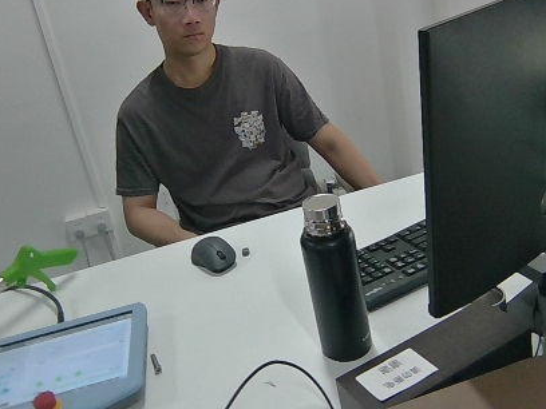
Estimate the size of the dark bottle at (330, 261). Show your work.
Real span ≈ 23.2 cm
Edge pixels: (319, 194), (347, 360)
Apparent span = √((347 − 319)² + (360 − 194)²) = 168 px
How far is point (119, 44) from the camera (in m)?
2.281
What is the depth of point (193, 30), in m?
1.430
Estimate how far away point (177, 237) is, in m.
1.459
